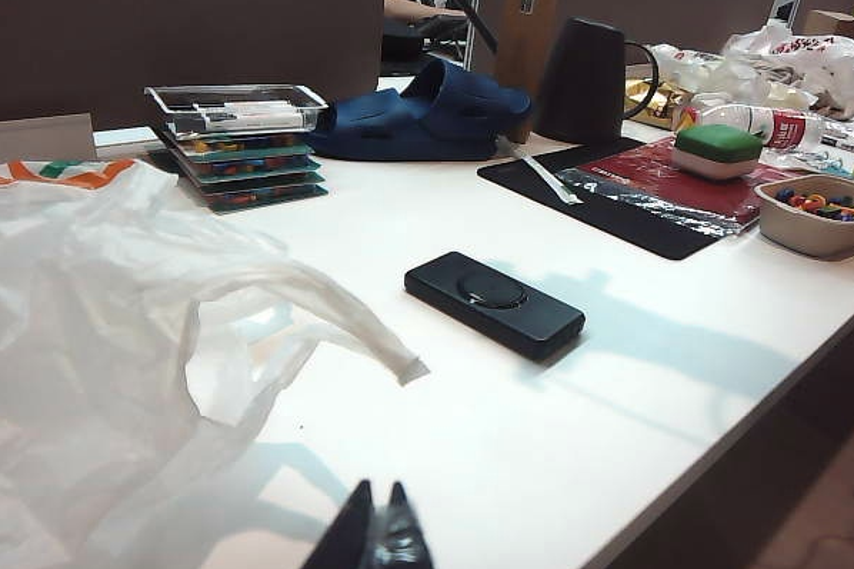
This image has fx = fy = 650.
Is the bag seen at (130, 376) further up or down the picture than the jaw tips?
Up
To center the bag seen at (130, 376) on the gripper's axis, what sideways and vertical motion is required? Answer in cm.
Left 11.2 cm and down 8.7 cm
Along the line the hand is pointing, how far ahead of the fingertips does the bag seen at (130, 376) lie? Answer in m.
0.130 m
